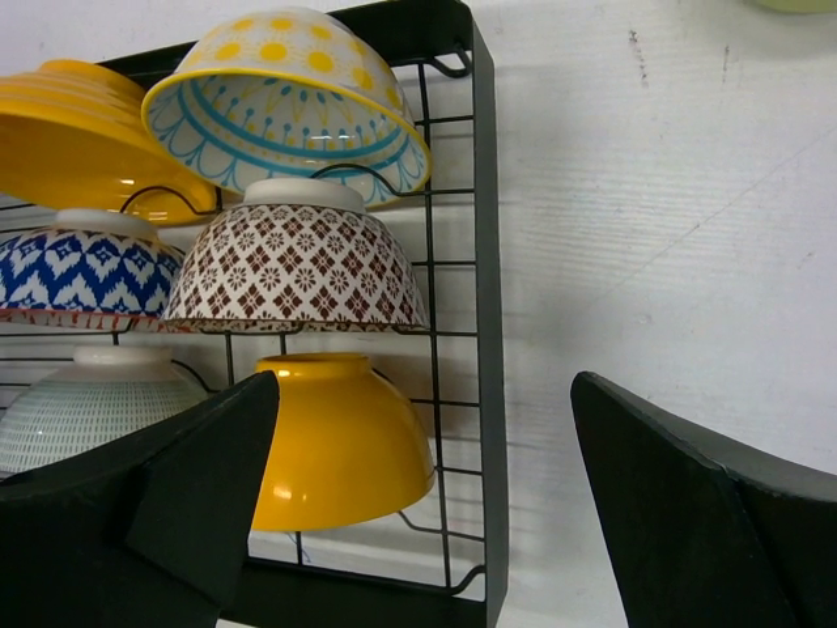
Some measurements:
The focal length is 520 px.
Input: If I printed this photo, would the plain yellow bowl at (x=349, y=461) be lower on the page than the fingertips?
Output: Yes.
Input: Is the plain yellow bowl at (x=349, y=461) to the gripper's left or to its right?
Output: Left.
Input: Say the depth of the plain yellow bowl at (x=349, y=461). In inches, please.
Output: About 8 in.
